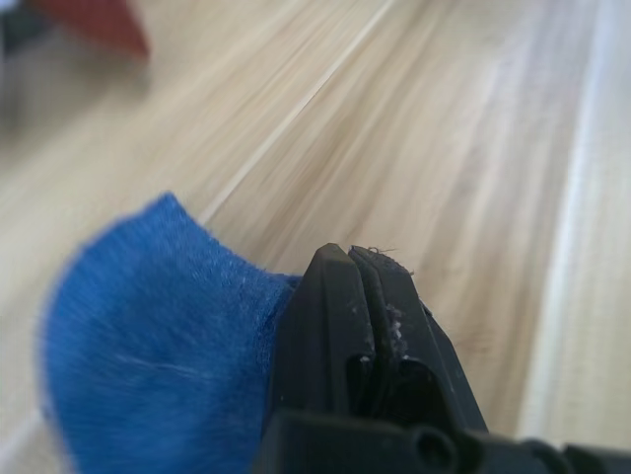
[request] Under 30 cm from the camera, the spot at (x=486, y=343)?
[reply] yes
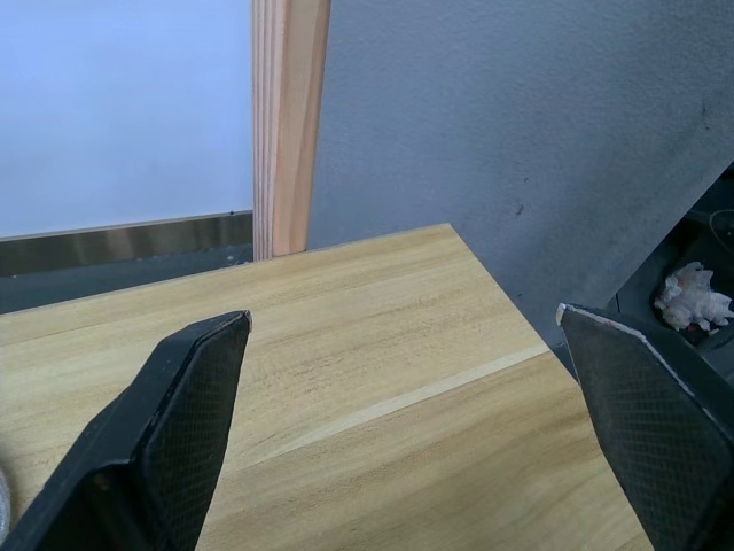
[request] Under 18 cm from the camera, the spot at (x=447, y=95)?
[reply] no
